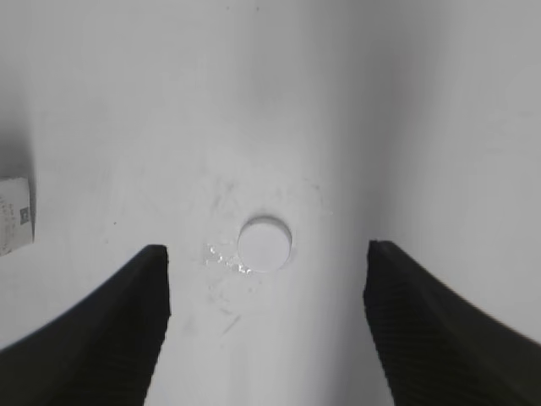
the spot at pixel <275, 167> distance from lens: 29.1cm.
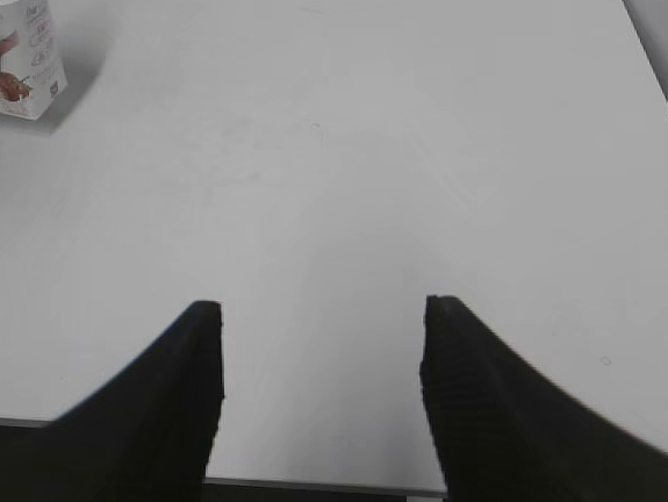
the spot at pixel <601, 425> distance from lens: 7.6cm.
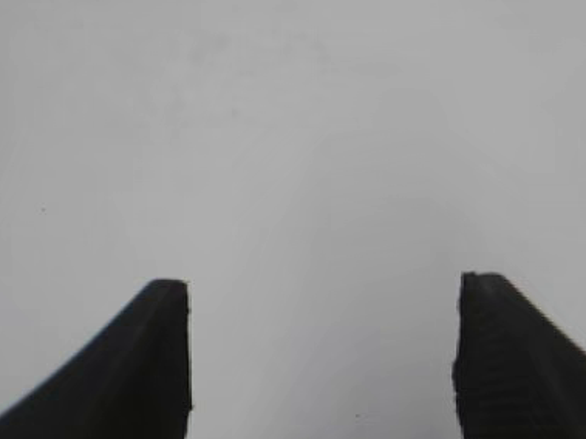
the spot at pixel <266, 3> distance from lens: 47.7cm.
